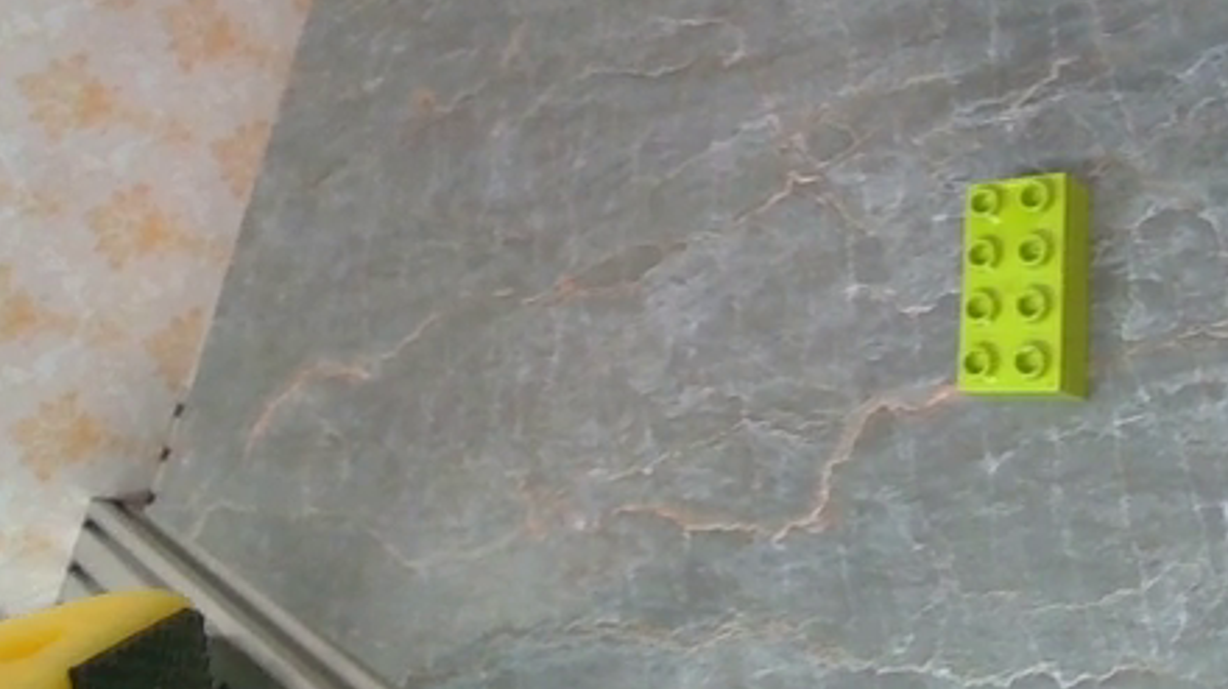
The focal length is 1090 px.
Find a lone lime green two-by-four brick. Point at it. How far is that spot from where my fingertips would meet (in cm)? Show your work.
Where the fingertips would meet: pixel (746, 640), depth ≈ 9.3 cm
Lone lime green two-by-four brick: pixel (1025, 288), depth ≈ 31.2 cm
Forward = object depth - fingertip depth = 31.2 - 9.3 = 21.9 cm
Right of the fingertips ≈ 8.1 cm
Down from the fingertips ≈ -1.9 cm
Distance = sqrt(forward^2 + right^2 + down^2) = sqrt(21.9^2 + 8.1^2 + (-1.9)^2) = 23.4 cm
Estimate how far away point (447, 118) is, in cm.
57.0
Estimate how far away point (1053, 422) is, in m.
0.316
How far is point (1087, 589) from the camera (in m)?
0.297
